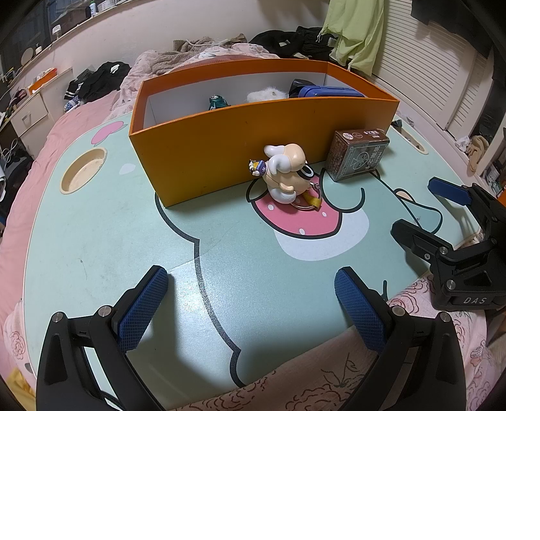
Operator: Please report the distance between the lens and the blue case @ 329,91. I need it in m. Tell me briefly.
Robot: Depth: 0.142 metres.
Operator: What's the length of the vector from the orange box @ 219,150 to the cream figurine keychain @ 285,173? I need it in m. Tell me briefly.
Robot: Close to 0.044 metres.
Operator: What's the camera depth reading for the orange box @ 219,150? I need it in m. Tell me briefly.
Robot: Roughly 0.121 metres from the viewpoint.
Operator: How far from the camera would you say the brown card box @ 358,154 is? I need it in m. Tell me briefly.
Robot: 0.143 metres from the camera.
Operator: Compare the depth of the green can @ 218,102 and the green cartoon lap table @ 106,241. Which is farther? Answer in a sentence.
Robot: It would be the green can.
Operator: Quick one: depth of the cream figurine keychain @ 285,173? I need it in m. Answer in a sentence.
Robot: It's roughly 0.123 metres from the lens.
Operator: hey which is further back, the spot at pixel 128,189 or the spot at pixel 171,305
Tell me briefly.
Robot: The spot at pixel 128,189, I'd say.
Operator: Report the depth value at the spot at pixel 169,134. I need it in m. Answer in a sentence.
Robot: The depth is 0.096 metres.
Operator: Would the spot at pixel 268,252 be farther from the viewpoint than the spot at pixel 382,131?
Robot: no
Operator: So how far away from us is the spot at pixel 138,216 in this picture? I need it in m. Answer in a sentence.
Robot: Its depth is about 0.134 metres.
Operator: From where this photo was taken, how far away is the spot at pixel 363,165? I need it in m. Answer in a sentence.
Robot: That's 0.158 metres.
